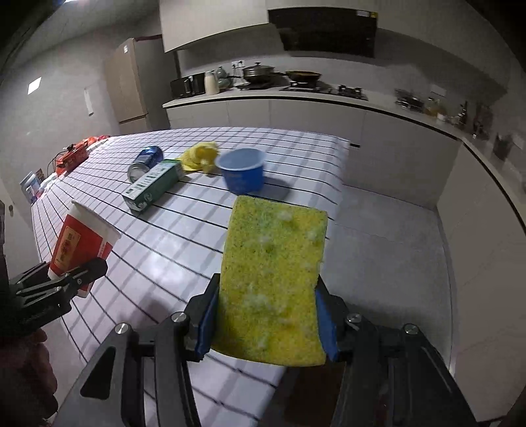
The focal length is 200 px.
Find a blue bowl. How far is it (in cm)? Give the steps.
Pixel: (243, 174)
Endpoints: (220, 171), (263, 171)
Span in the image = 263 − 220 = 43 px
Actual span ≈ 6.7 cm
Distance = focal length × actual span ÷ span in the image = 200 × 6.7 ÷ 43 = 31.2 cm
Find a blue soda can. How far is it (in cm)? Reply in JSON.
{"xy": [146, 161], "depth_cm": 35.0}
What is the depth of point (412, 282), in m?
1.015
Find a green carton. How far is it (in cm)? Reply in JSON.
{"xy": [153, 185], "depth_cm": 31.8}
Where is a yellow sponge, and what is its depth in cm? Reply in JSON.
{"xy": [273, 282], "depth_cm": 10.5}
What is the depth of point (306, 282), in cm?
10.6
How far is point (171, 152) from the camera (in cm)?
49.7
